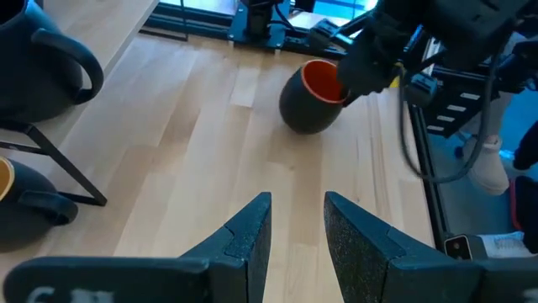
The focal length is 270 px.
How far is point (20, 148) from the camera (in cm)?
27.0
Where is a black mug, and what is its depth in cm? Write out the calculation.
Pixel: (314, 96)
Edge pixels: (292, 75), (335, 119)
Span in the image = √((335 - 292)² + (119 - 75)²) = 62 px
Real span ≈ 9.7 cm
Distance from the camera = focal length · real span / span in the image = 270 · 9.7 / 62 = 42.2 cm
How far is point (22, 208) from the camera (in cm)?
30.2
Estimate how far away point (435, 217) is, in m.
0.45
